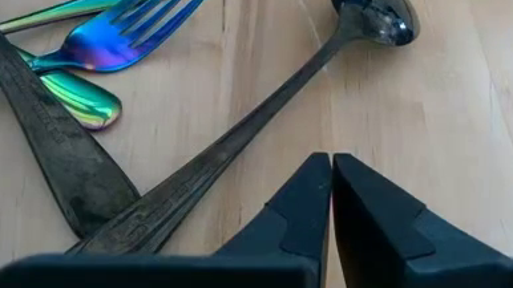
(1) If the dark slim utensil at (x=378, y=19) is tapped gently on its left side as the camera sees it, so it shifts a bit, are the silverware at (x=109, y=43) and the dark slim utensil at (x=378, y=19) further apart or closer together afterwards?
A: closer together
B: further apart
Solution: B
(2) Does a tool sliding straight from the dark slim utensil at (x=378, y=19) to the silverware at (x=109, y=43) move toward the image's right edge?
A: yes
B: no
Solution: B
